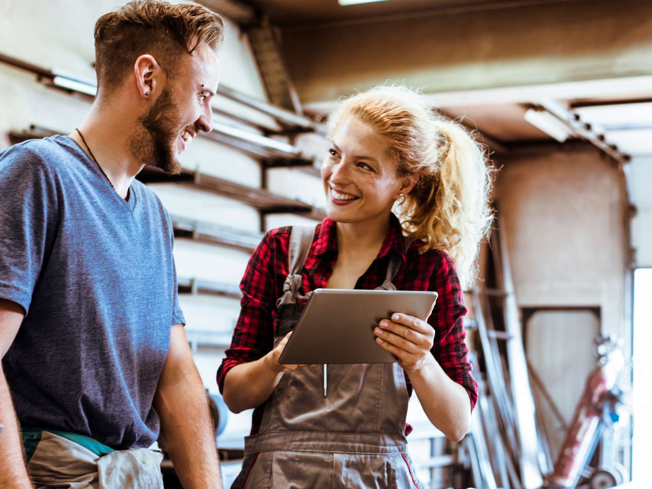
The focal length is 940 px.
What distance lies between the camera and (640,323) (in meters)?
9.07

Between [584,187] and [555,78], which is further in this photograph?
[584,187]

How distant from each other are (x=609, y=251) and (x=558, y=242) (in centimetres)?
53

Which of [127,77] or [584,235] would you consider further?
[584,235]

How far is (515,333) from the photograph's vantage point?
9371mm

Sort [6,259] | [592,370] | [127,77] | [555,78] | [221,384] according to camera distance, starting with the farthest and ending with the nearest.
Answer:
[592,370]
[555,78]
[221,384]
[127,77]
[6,259]

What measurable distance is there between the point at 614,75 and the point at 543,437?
4836 millimetres

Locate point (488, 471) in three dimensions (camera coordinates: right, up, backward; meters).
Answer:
(1.35, -1.89, -7.78)

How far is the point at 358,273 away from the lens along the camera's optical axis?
75.7 inches

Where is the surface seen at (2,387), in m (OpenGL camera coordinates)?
(-0.43, -0.19, -1.27)

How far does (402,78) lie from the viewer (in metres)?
5.96

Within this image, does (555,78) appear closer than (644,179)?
Yes

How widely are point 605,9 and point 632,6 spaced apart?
0.50 feet

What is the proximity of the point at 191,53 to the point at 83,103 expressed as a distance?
3.38 metres

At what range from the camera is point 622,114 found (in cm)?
759

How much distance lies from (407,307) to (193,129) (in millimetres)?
488

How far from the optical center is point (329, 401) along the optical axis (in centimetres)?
180

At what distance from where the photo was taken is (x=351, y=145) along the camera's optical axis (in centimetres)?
192

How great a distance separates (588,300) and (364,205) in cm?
785

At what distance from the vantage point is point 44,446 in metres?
1.37

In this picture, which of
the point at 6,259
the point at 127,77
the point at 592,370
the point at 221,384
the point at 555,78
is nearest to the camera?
the point at 6,259

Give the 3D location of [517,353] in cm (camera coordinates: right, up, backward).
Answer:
(190, -108, -925)

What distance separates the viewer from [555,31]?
560cm
